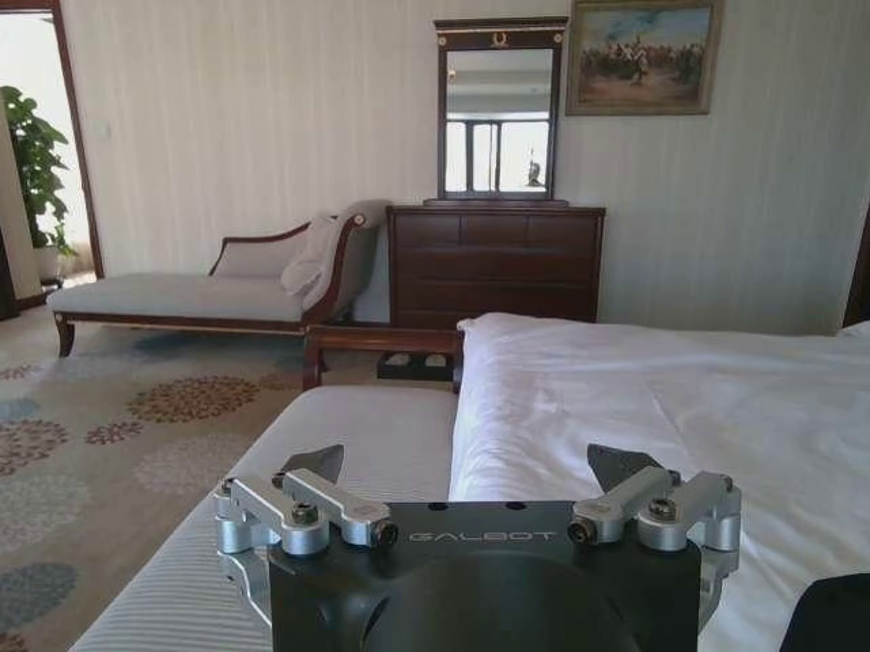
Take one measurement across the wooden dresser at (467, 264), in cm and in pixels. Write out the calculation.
True size: about 114.8 cm
Edges: (390, 264), (598, 264)
Apparent size = 598 - 390 = 208 px
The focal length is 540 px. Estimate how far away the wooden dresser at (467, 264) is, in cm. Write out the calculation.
Depth = focal length * true size / apparent size = 540 * 114.8 / 208 = 298.0 cm
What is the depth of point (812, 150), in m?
3.078
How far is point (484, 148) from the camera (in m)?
3.234
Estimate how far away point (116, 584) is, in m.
1.384
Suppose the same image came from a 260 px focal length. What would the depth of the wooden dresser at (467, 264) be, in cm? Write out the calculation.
Depth = focal length * true size / apparent size = 260 * 114.8 / 208 = 143.5 cm
